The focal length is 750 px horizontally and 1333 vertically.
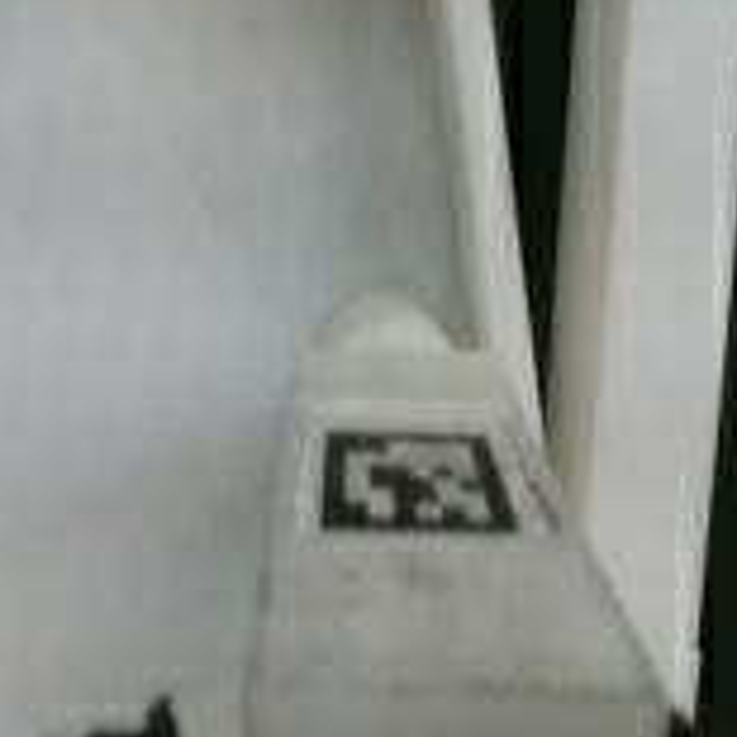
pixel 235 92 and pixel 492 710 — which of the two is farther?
pixel 235 92

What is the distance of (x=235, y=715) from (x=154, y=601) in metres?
0.02

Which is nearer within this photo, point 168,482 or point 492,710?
point 492,710

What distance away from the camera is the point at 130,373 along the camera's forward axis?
0.15 metres

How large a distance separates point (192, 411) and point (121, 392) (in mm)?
14

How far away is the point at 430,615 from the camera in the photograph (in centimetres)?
7.4

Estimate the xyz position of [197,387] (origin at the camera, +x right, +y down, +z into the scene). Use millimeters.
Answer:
(-33, 2, 147)

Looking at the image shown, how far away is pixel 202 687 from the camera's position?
15.3 centimetres

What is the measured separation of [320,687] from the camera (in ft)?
0.22

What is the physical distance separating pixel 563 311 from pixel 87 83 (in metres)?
0.09

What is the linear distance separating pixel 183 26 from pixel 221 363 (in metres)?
0.04

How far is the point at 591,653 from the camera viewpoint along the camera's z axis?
0.235 feet

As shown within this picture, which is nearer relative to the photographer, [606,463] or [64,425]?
[606,463]

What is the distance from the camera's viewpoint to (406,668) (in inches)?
2.70

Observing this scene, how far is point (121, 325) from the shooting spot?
0.480 feet

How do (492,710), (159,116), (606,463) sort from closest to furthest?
(492,710) < (606,463) < (159,116)

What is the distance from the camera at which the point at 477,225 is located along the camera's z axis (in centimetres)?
14.5

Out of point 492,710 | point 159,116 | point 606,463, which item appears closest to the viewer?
point 492,710

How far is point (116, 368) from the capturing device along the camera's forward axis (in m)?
0.15

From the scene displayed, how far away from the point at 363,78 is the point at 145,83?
0.135ft

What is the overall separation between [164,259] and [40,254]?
23 millimetres

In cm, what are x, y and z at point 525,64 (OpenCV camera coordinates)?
(3.0, -3.3, 14.3)

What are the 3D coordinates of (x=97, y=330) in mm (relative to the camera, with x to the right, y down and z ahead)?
(-52, -4, 147)
